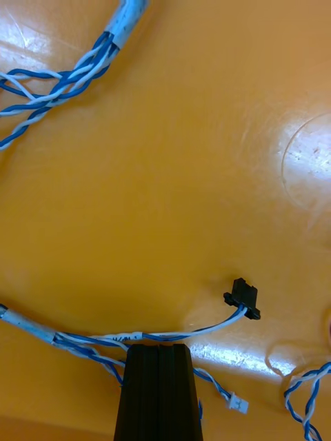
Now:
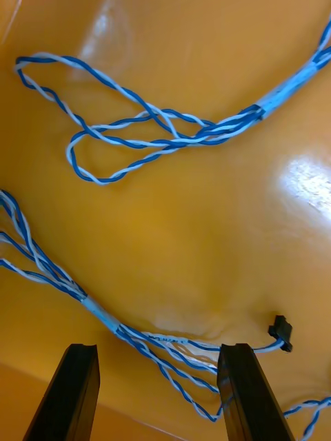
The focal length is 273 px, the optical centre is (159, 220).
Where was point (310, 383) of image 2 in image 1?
[303, 351]
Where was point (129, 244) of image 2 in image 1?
[34, 239]
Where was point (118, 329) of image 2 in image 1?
[55, 338]
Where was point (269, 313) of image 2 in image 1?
[227, 278]
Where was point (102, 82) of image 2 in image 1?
out of view
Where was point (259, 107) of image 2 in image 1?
[109, 33]
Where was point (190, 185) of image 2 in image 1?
[76, 152]
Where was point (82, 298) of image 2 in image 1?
[2, 312]
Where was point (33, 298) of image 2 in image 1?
out of view
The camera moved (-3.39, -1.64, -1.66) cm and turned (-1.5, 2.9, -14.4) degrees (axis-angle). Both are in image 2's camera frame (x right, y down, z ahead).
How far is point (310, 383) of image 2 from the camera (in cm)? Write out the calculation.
Match in image 1: (303, 351)
Lens distortion: small
Without the rotation = (303, 351) rotated by (1.5, -2.9, 14.4) degrees = (250, 368)
Parallax in x = 250 - 310 = -60 px
Pixels from centre = 250 - 159 = 91 px
Depth = (focal length * move right - pixels from centre * move ahead) / parallax = (273 * (-3.39) - 91 * (-1.66)) / (-60) = (-925.47 - (-151.06)) / (-60) = -774.41 / (-60) = 12.9 cm
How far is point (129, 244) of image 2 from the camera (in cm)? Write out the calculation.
Match in image 1: (34, 239)
Lens distortion: small
Without the rotation = (34, 239) rotated by (1.5, -2.9, 14.4) degrees = (17, 198)
Parallax in x = 17 - 129 = -112 px
Pixels from centre = 17 - 159 = -142 px
Depth = (focal length * move right - pixels from centre * move ahead) / parallax = (273 * (-3.39) - (-142) * (-1.66)) / (-112) = (-925.47 - 235.72) / (-112) = -1161.19 / (-112) = 10.4 cm
